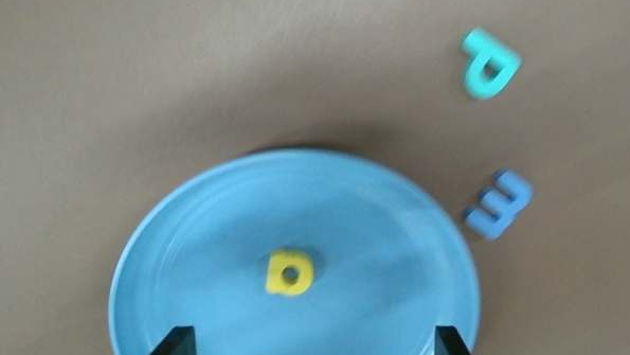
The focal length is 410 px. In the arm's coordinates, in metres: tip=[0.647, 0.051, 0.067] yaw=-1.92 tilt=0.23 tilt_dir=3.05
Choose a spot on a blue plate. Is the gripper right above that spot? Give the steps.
Blue plate: pixel (202, 238)
Spot straight below the gripper: (315, 252)
Gap right in the image ≈ -0.062 m
Gap up in the image ≈ 0.012 m
Image right, in the arm's axes = (cos(yaw), sin(yaw)) = (cos(-1.92), sin(-1.92)) = (-0.342, -0.940)
Image up, in the arm's axes = (-sin(yaw), cos(yaw)) = (0.940, -0.342)
Move = gap right · image right + gap up · image up = -0.062 · (-0.342, -0.940) + 0.012 · (0.940, -0.342) = (0.032, 0.054) m
New position = tip + move = (0.647, 0.051) + (0.032, 0.054) = (0.679, 0.105) m
Length of the move = √(0.032² + 0.054²) = 0.063 m
Lined up (within 0.02 m)? 0.063 ≥ 0.02, so no
